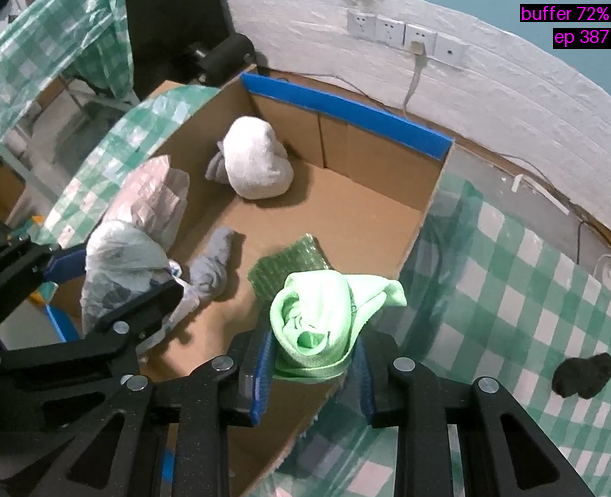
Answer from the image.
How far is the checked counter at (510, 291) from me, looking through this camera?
around 23.8 centimeters
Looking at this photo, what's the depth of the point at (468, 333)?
around 22.6 centimeters
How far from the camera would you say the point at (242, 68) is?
around 87.0 centimeters
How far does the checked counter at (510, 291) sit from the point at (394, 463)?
around 20.3 centimeters
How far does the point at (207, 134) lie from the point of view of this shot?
around 26.7 centimeters
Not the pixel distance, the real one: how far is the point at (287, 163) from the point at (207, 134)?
around 9.2 centimeters
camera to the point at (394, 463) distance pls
around 19.0 centimeters
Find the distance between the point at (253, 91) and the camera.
around 27.3 centimeters
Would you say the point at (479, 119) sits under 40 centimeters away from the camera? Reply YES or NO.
NO
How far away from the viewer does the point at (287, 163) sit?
around 29.5 centimeters
